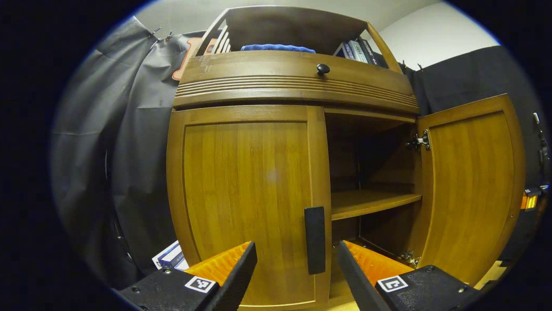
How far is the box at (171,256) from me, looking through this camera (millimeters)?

253 millimeters

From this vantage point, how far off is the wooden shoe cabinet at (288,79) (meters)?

0.27 meters

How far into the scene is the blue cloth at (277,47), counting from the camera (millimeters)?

316 millimeters

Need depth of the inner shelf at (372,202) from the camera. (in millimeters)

318 millimeters

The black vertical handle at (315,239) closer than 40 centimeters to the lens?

yes

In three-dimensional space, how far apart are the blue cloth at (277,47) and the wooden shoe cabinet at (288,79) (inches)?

5 inches

